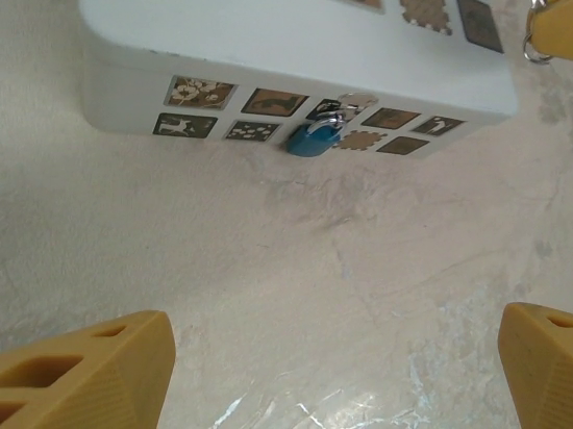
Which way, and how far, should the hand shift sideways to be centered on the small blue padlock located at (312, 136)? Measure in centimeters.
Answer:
The lateral move that lines the hand up with the small blue padlock located at (312, 136) is 1.2 cm left.
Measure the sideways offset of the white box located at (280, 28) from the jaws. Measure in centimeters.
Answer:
The horizontal offset in the image from the tool tip to the white box located at (280, 28) is 2.3 cm left.
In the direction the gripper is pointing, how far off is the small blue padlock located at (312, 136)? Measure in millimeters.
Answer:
The fingertips would come level with the small blue padlock located at (312, 136) after a forward move of 151 mm.
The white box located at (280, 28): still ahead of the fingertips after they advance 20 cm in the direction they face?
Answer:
no
